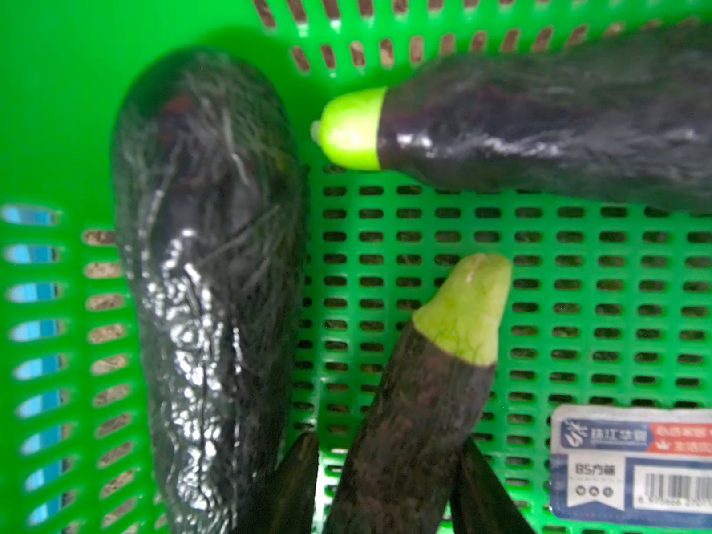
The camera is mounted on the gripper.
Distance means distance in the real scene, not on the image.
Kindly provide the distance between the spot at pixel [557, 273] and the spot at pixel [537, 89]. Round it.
2 inches
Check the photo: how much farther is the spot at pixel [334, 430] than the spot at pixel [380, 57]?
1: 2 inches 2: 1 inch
2
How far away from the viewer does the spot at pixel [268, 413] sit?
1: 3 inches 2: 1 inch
1
